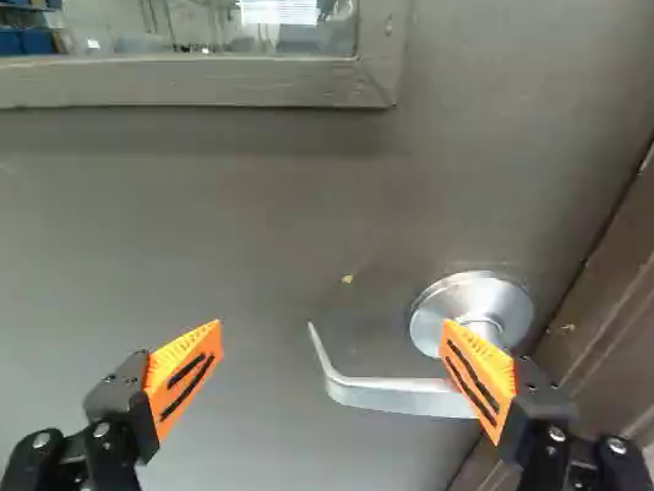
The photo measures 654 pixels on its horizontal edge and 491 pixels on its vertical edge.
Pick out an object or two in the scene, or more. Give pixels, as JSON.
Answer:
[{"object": "shiny handle", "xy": [398, 397]}]

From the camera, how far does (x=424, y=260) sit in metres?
0.20

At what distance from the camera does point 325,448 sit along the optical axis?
0.32 metres

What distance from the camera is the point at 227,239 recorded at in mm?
204

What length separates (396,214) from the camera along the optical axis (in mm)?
189

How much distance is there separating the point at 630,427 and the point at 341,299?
19.3 centimetres

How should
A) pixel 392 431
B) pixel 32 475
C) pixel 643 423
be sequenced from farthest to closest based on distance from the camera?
pixel 392 431 → pixel 643 423 → pixel 32 475

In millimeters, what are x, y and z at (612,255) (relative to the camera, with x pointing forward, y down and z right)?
(175, 6, 172)

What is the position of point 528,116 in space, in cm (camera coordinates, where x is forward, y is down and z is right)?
(15.9, -6.8, 10.7)

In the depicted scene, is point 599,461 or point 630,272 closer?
point 599,461

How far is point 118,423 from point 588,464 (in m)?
0.17

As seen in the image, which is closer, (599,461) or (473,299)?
(599,461)

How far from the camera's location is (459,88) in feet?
0.51

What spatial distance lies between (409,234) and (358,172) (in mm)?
54

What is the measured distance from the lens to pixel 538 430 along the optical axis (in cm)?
10.4

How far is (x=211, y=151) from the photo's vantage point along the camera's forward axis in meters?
0.18

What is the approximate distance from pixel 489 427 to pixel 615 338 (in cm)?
11.0

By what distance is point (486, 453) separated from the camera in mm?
292
